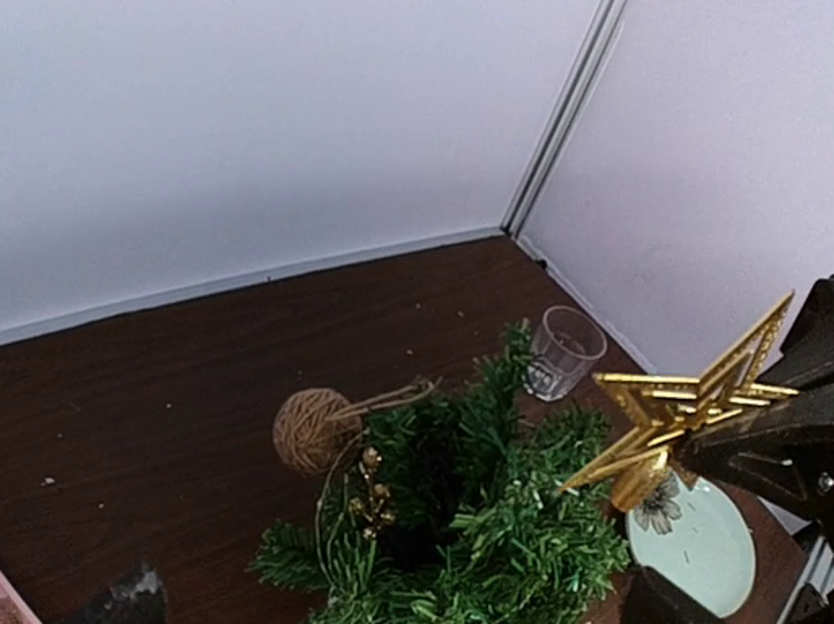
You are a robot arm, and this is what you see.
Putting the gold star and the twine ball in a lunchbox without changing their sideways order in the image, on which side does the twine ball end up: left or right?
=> Left.
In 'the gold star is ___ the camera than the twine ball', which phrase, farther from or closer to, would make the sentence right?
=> Closer to.
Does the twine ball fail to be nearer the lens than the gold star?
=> Yes.
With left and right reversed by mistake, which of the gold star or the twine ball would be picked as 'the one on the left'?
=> The gold star.
